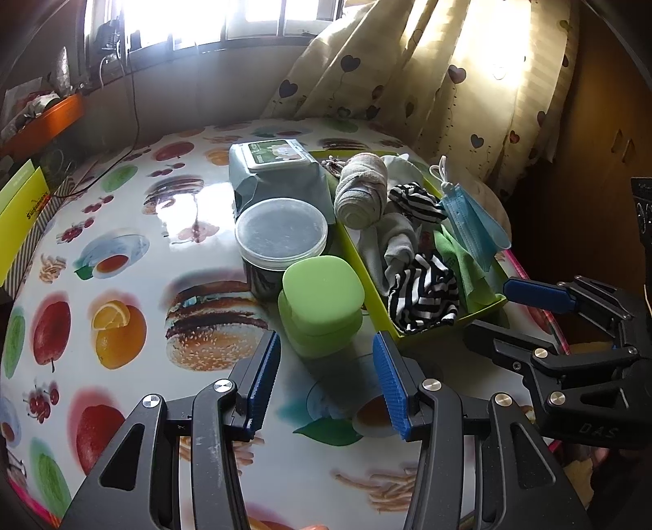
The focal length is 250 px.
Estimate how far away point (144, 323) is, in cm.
17.9
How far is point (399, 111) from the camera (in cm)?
59.1
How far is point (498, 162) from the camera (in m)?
0.72
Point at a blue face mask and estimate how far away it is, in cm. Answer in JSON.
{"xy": [479, 232], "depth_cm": 20.1}
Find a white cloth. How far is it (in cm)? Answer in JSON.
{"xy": [361, 194], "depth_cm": 20.0}
